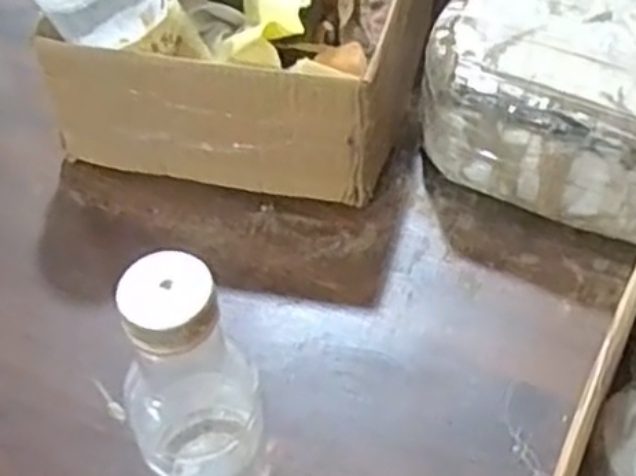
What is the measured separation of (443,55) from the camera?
596 mm

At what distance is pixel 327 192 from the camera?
2.047 feet

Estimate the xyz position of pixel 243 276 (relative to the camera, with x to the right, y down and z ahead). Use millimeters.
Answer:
(-52, 26, 606)

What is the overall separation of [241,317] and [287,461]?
0.347ft

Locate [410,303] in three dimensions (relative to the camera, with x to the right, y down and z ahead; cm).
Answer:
(6.4, 4.5, 59.0)

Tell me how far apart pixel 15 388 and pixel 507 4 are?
1.446ft

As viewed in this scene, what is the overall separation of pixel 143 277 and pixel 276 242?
0.905 ft

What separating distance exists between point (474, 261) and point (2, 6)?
0.52m

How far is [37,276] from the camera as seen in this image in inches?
23.99

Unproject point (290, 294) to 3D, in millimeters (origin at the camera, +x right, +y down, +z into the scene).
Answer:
(-19, 38, 600)

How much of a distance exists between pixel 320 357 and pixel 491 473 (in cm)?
12.9

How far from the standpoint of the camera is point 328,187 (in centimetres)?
62.0

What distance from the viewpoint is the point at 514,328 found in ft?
1.86

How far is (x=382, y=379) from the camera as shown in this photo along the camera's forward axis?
21.88 inches

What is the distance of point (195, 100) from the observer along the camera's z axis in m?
0.58

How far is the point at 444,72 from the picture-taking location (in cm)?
59.1

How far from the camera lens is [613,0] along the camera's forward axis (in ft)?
2.05
